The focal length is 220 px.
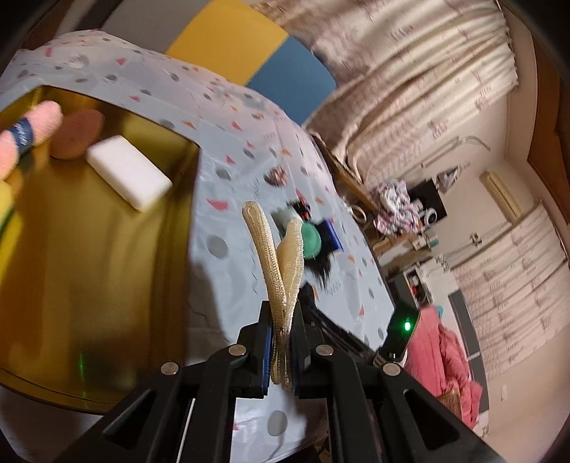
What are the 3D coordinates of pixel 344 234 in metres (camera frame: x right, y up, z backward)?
(0.169, 0.036, -0.556)

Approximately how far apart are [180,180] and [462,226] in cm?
324.8

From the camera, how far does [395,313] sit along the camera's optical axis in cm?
19.6

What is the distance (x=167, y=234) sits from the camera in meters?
0.21

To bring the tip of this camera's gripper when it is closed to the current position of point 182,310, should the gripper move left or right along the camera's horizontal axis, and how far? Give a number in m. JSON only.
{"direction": "left", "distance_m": 0.062}

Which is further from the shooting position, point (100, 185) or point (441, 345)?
point (441, 345)

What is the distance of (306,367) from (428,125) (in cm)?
176.5

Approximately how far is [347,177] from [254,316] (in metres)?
1.05

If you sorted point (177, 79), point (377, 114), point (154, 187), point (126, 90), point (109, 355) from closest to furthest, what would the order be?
point (109, 355) < point (154, 187) < point (126, 90) < point (177, 79) < point (377, 114)

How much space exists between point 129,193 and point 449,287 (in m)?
3.17

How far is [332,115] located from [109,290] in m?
1.34

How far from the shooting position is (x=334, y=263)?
0.48 metres

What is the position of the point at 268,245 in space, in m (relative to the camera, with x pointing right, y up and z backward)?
(-0.005, 0.001, -0.098)

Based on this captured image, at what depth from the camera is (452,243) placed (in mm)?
2336

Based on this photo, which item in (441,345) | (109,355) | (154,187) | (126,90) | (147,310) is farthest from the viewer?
(441,345)

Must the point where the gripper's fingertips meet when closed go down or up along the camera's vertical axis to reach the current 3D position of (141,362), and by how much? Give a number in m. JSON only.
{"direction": "down", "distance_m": 0.053}

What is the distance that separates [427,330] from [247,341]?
5.389ft

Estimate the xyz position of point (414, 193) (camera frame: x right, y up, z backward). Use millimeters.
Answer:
(1560, 639, -2130)

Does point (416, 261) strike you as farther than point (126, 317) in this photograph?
Yes

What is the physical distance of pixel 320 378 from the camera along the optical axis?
0.07 m

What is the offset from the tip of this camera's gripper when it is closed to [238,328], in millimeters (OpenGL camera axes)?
(-43, -49, -83)

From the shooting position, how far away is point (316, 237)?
0.39 metres

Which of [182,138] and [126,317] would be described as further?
[182,138]

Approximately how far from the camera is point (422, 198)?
82.72 inches

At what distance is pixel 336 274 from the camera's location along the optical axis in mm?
455

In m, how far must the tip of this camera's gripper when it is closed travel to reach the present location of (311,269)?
0.27

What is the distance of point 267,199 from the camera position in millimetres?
410
